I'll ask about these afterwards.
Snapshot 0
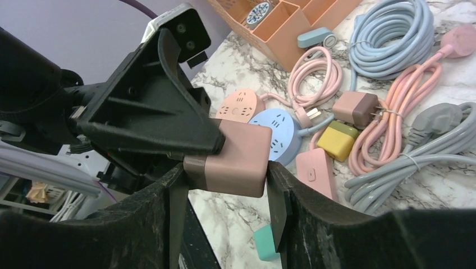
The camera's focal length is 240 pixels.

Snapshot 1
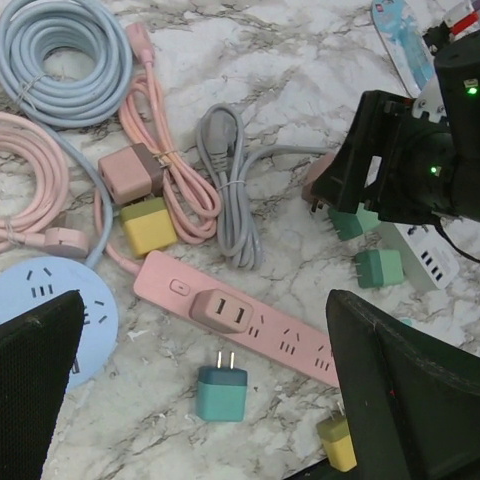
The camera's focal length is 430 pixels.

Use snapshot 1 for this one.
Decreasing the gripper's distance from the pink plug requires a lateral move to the left.
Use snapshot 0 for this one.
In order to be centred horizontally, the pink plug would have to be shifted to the left.
